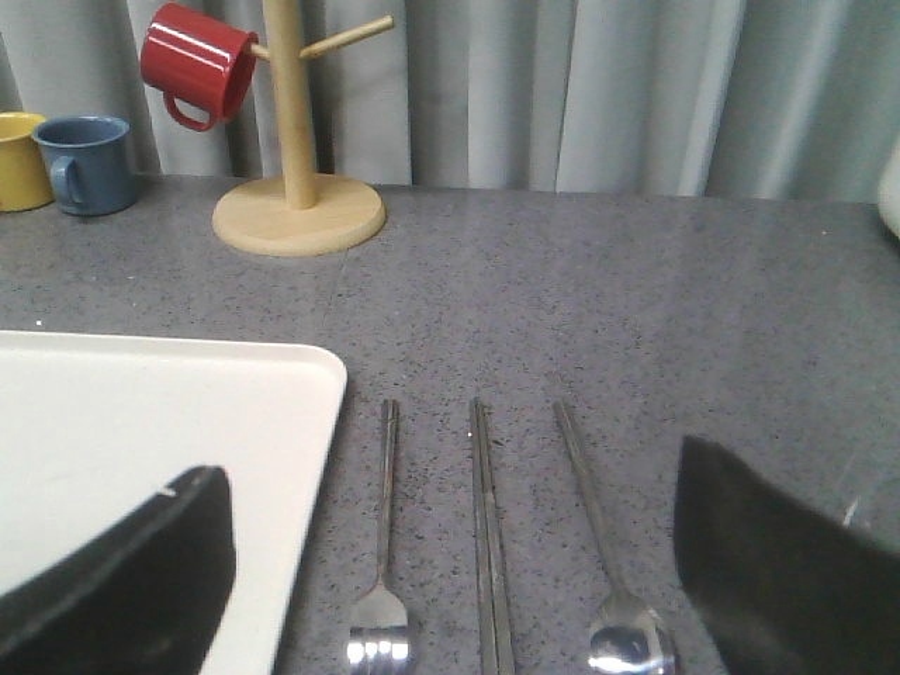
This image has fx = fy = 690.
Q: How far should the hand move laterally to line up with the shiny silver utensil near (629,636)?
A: For the shiny silver utensil near (629,636): 0.074 m right.
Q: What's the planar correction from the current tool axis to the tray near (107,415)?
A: The alignment correction needed for the tray near (107,415) in the gripper's frame is 0.197 m left and 0.118 m down.
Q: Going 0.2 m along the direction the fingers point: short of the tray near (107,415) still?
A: yes
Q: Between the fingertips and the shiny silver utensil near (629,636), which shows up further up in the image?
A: In the image, the fingertips appear further up.
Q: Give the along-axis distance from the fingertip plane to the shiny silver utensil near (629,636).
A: Roughly 0.134 m ahead of the tips.
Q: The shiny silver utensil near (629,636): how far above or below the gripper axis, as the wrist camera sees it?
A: Move 0.159 m down.
